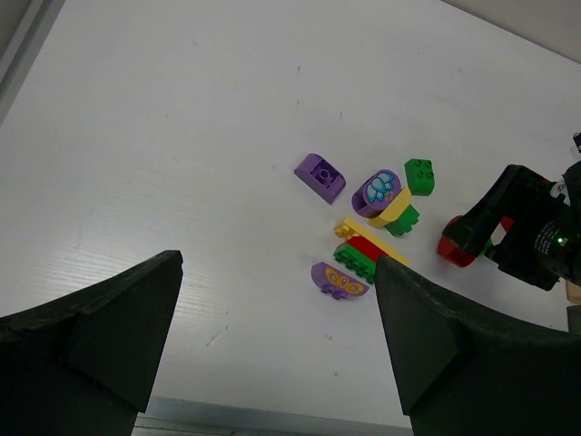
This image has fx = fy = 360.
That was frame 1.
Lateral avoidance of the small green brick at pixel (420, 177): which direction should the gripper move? Left.
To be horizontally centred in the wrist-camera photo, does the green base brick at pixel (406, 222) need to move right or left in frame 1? Left.
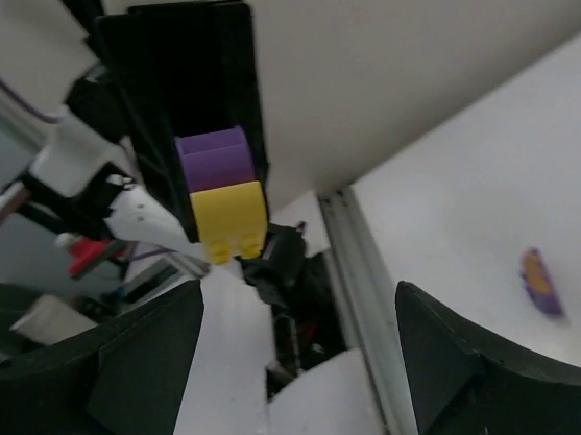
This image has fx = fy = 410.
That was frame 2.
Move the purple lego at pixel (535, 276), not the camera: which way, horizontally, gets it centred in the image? Left.
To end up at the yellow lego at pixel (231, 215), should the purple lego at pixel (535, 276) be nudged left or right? Left.
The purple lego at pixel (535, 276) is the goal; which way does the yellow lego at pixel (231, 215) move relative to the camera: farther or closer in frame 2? Farther.
